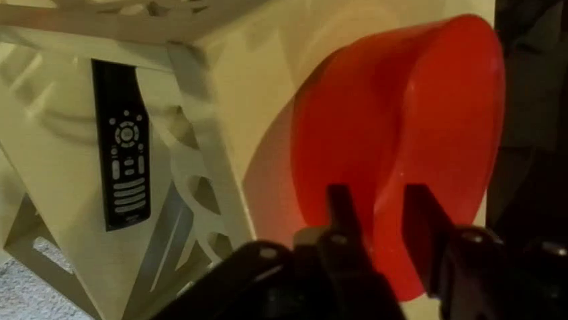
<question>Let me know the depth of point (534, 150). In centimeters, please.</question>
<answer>216 centimeters.</answer>
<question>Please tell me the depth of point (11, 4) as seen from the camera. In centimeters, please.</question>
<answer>37 centimeters.</answer>
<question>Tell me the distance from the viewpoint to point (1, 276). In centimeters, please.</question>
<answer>130 centimeters.</answer>
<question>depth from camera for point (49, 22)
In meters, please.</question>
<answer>0.28 meters.</answer>
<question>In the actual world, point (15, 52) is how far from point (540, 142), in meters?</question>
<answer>2.16 meters.</answer>
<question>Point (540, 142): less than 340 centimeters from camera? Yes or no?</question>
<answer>Yes.</answer>
